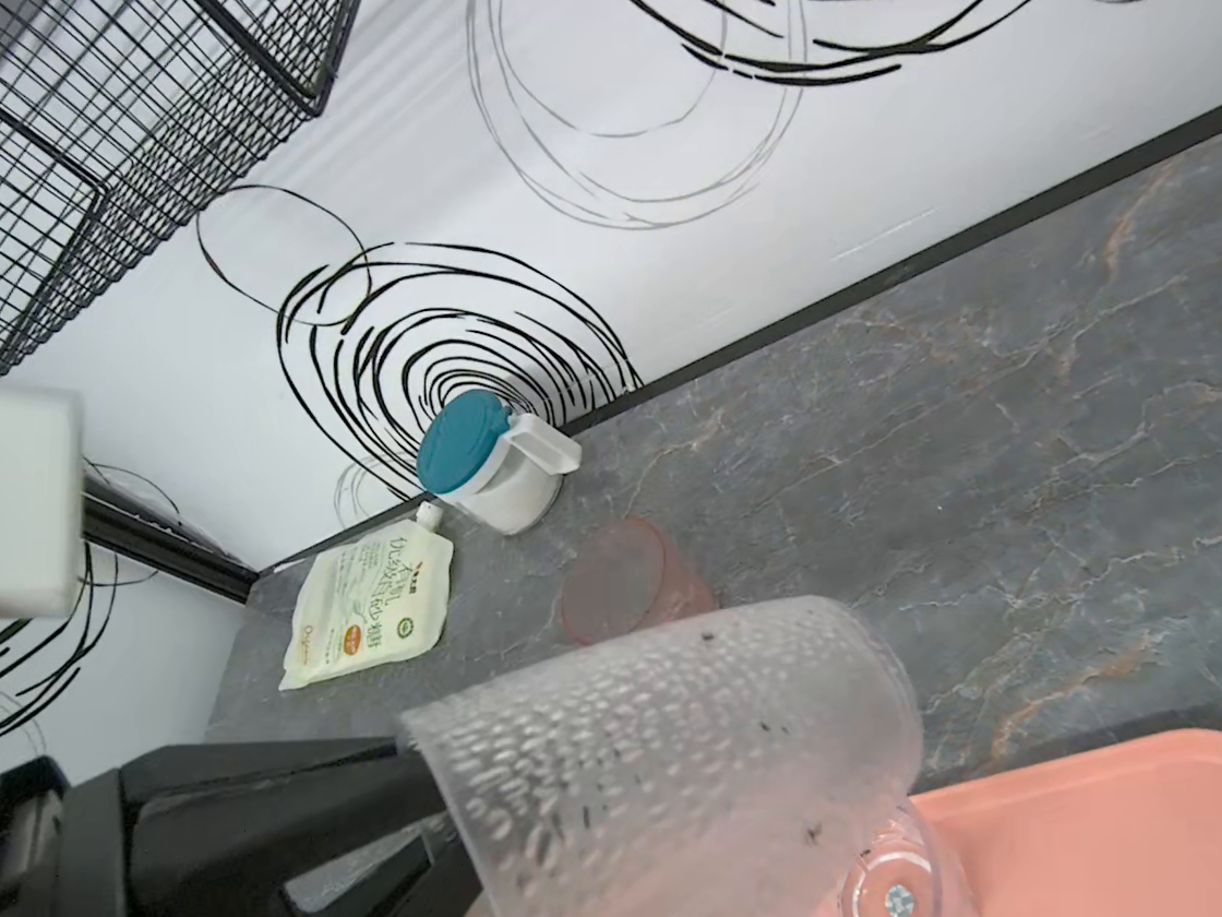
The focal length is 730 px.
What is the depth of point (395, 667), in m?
0.62
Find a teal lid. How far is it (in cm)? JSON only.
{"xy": [466, 431], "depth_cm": 55.1}
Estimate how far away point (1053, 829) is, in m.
0.31
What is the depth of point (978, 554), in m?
0.39
